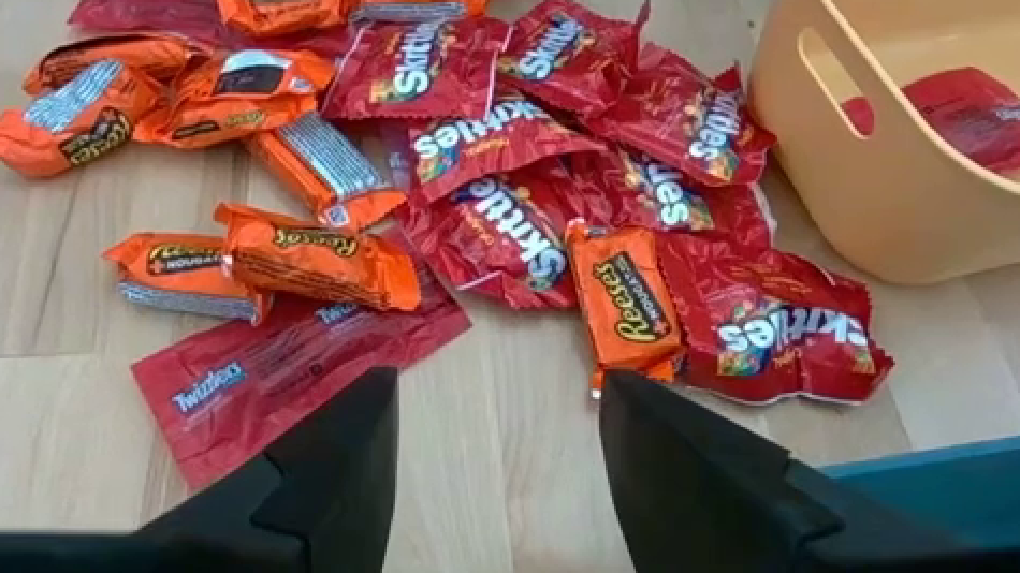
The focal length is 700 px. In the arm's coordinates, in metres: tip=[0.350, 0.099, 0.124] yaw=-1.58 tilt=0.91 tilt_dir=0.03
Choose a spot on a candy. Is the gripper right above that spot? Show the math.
Candy: pixel (456, 157)
Spot straight below the gripper: (489, 541)
Error right in the image ~ -0.008 m
Error up in the image ~ 0.135 m
Image right, in the arm's axes = (cos(yaw), sin(yaw)) = (cos(-1.58), sin(-1.58)) = (-0.009, -1.000)
Image up, in the arm's axes = (-sin(yaw), cos(yaw)) = (1.000, -0.009)
Move = error right * image right + error up * image up = -0.008 * (-0.009, -1.000) + 0.135 * (1.000, -0.009) = (0.135, 0.007) m
Goal = tip + move = (0.350, 0.099) + (0.135, 0.007) = (0.485, 0.106) m
Length of the move = sqrt(0.135**2 + 0.007**2) = 0.135 m
Lined up (within 0.02 m)? 0.135 >= 0.02, so no
